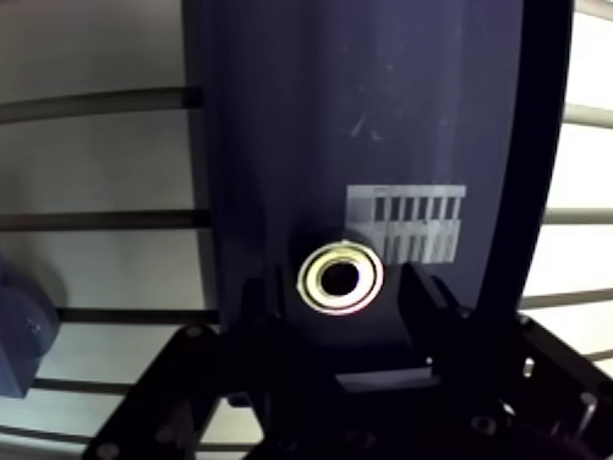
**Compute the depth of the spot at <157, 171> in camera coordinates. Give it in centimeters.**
~17.5 centimeters

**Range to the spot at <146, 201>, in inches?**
~7.1 inches

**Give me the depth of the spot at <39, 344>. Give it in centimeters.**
~19.6 centimeters

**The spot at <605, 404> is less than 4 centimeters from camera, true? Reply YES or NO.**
NO

